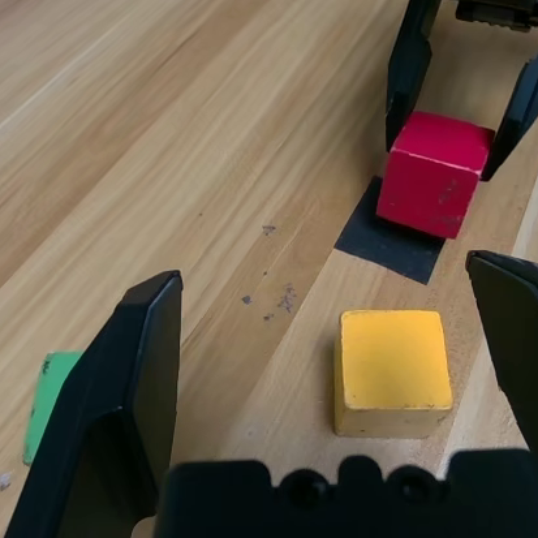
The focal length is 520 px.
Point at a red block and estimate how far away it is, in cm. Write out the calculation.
Position in the image: (438, 154)
Endpoints: (414, 227), (450, 118)
Size in the image = sqrt((450 - 414)**2 + (227 - 118)**2) = 115 px
Physical size ~ 5.5 cm
Distance from the camera = focal length * physical size / size in the image = 520 * 5.5 / 115 = 24.9 cm
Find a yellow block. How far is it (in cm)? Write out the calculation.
Position in the image: (391, 365)
Endpoints: (393, 311), (393, 437)
Size in the image = 437 - 311 = 126 px
Physical size ~ 5.1 cm
Distance from the camera = focal length * physical size / size in the image = 520 * 5.1 / 126 = 21.0 cm
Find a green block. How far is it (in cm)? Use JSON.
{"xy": [59, 362], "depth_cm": 19.7}
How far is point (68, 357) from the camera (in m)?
0.20
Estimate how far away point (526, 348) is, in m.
0.10
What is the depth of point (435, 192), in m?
0.24
